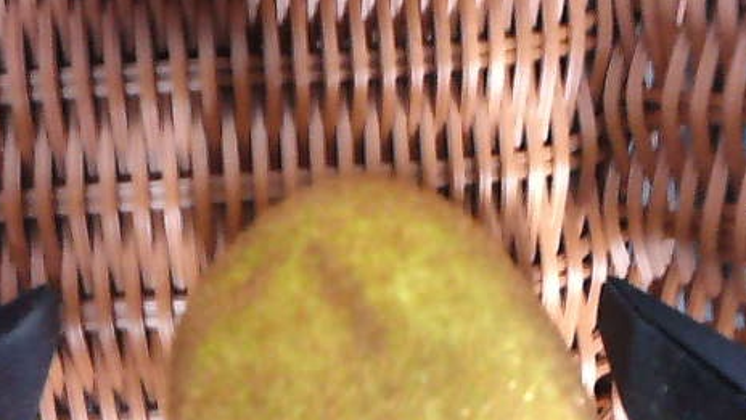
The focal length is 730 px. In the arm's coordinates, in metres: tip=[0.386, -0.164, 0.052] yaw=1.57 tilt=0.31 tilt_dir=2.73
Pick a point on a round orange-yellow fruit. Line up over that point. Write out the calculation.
Round orange-yellow fruit: pixel (385, 359)
Spot straight below the gripper: (337, 302)
Error right in the image ≈ 0.001 m
Error up in the image ≈ 0.003 m
Image right, in the arm's axes = (cos(yaw), sin(yaw)) = (cos(1.57), sin(1.57)) = (0.001, 1.000)
Image up, in the arm's axes = (-sin(yaw), cos(yaw)) = (-1.000, 0.001)
Move = error right × image right + error up × image up = 0.001 × (0.001, 1.000) + 0.003 × (-1.000, 0.001) = (-0.003, 0.001) m
Target = tip + move = (0.386, -0.164) + (-0.003, 0.001) = (0.383, -0.163) m
Length of the move = √((-0.003)² + 0.001²) = 0.003 m
Lined up to begin with (within 0.02 m)? 0.003 < 0.02, so yes
